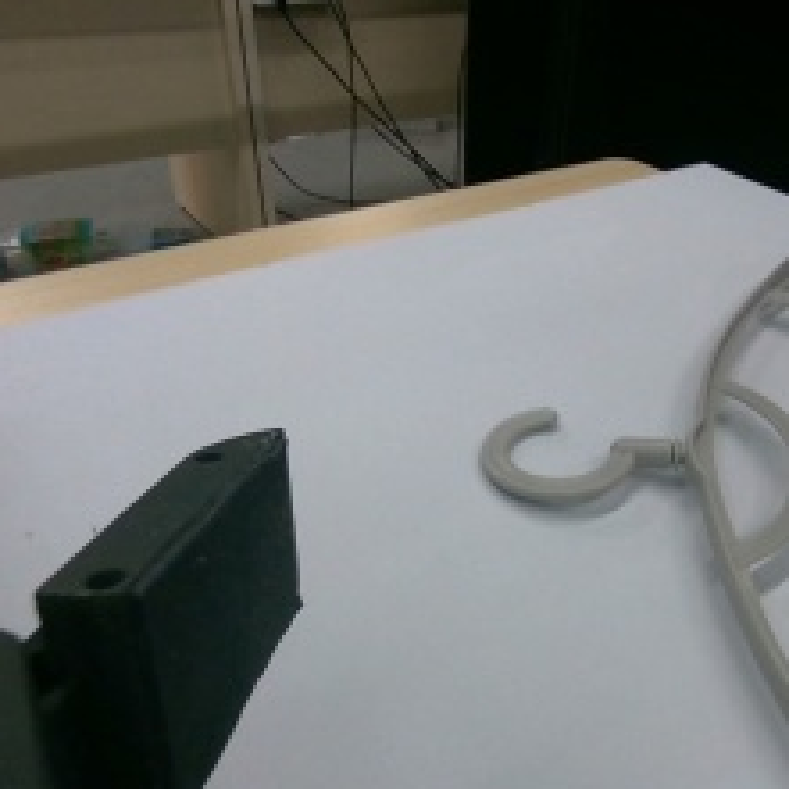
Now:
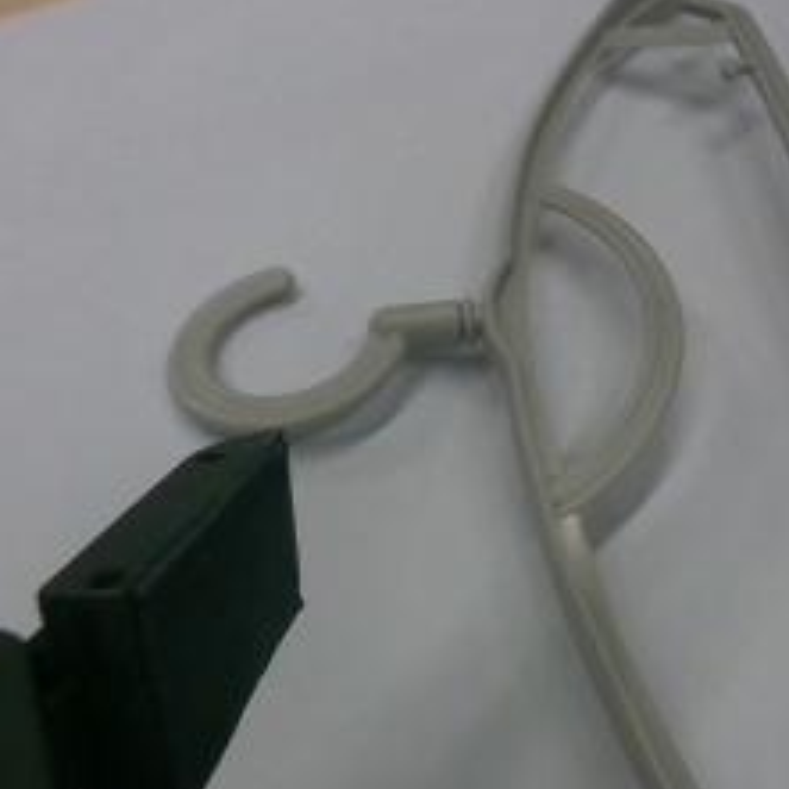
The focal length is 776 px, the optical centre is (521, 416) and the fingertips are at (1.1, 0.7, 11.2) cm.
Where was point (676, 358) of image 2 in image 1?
out of view
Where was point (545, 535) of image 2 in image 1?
[728, 577]
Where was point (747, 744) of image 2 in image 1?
out of view
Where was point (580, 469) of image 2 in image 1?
[750, 545]
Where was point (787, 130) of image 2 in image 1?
out of view
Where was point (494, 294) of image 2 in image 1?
[693, 439]
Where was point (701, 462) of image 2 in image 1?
out of view
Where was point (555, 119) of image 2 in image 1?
[732, 341]
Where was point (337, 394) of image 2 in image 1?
[590, 483]
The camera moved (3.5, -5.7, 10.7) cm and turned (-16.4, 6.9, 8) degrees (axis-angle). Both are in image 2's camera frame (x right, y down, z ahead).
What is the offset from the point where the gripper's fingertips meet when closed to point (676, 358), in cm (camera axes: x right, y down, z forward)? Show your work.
Match in image 1: out of view, so can't triangulate
Depth: about 20.1 cm
Right of the camera = (x - centre x) * depth / focal length = (676 - 521) * 20.1 / 776 = 4.0 cm
Down from the camera = (y - centre y) * depth / focal length = (358 - 416) * 20.1 / 776 = -1.5 cm
From the fingertips = (right, down, depth) - fingertips = (4.0, -1.5, 20.1) - (1.1, 0.7, 11.2) = (2.9, -2.2, 8.9) cm
Between the fingers? no
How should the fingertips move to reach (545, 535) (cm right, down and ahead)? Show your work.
Match in image 1: (728, 577)
Lens distortion: small
With the camera's turn undone = (728, 577) rotated by (16.4, -6.9, -8) degrees = (633, 329)
Parallax in y = 329 - 535 = -206 px
Pixels from centre = 329 - 416 = -87 px
Depth = (focal length * move down - pixels from centre * move ahead) / parallax = (776 * (-5.7) - (-87) * 10.7) / (-206) = (-4423.2 - (-930.9)) / (-206) = -3492.3 / (-206) = 17.0 cm
Right of the camera = (x - centre x) * depth / focal length = (545 - 521) * 17.0 / 776 = 0.5 cm
Down from the camera = (y - centre y) * depth / focal length = (535 - 416) * 17.0 / 776 = 2.6 cm
From the fingertips = (right, down, depth) - fingertips = (0.5, 2.6, 17.0) - (1.1, 0.7, 11.2) = (-0.6, 1.9, 5.8) cm
Between the fingers? no
